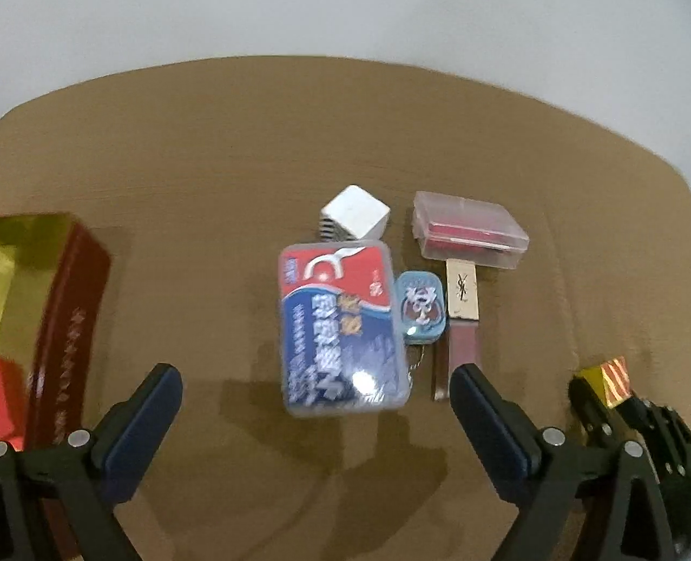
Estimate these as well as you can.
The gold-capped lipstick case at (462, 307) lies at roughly 0.18 metres from the camera.
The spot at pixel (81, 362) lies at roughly 0.15 metres from the camera.
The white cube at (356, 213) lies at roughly 0.18 metres from the camera.
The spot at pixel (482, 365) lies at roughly 0.19 metres from the camera.
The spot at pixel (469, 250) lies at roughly 0.19 metres from the camera.
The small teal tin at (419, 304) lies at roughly 0.17 metres from the camera.
